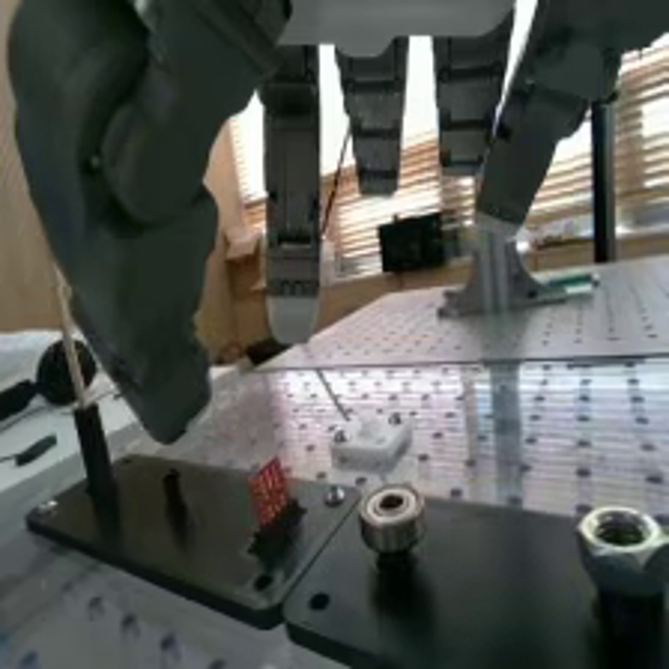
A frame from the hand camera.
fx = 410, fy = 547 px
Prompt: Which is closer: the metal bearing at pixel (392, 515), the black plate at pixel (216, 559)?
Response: the metal bearing

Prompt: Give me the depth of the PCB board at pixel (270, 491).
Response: 0.179 m

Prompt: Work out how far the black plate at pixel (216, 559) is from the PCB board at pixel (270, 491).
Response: 0.030 m

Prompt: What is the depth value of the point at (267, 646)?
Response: 0.136 m

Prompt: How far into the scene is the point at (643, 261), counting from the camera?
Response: 0.577 m

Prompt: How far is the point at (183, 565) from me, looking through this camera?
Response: 0.171 m

